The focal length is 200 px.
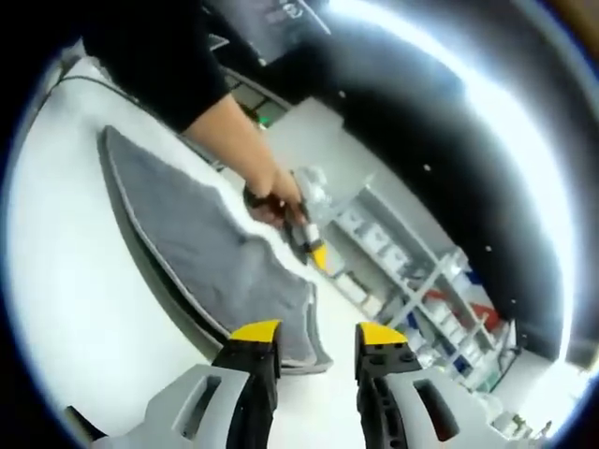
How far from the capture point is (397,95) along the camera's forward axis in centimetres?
187.1

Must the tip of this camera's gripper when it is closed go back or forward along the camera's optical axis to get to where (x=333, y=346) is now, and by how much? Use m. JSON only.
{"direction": "forward", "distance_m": 0.137}

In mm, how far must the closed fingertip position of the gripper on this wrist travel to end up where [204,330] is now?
85

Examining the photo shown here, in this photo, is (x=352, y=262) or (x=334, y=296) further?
(x=352, y=262)

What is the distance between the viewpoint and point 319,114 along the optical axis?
9.239ft

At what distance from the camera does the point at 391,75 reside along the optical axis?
167.0 centimetres

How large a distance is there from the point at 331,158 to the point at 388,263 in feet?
5.786

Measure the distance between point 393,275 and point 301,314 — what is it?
2.167 metres

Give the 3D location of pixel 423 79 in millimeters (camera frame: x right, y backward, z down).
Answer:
(1223, -1427, -1687)

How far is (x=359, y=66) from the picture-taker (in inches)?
72.94

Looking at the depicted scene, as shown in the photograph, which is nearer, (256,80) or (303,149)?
(303,149)

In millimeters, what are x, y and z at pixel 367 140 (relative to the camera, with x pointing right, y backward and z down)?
(904, -2923, -1516)

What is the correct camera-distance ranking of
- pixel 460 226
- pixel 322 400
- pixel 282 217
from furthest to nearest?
pixel 460 226, pixel 282 217, pixel 322 400

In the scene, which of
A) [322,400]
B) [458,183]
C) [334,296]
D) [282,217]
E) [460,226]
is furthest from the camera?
[460,226]

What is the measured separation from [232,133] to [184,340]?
0.237 m

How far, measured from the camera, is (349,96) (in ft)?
7.979

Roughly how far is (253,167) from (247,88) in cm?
458.9

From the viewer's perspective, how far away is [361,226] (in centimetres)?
242.8

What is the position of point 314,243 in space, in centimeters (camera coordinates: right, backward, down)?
(0.3, -35.8, 1.9)

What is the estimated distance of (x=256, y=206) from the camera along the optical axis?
0.326 m

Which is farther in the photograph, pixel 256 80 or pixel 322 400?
pixel 256 80

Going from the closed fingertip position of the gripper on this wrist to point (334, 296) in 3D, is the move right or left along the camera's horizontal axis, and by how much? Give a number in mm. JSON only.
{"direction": "right", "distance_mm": 80}

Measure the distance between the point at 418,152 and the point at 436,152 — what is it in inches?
11.66

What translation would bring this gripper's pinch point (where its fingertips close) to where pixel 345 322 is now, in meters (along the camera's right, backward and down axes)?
(0.081, -0.375, 0.190)

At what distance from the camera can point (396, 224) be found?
7.890 feet

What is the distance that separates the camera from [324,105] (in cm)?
280.9

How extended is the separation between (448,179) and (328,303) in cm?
263.1
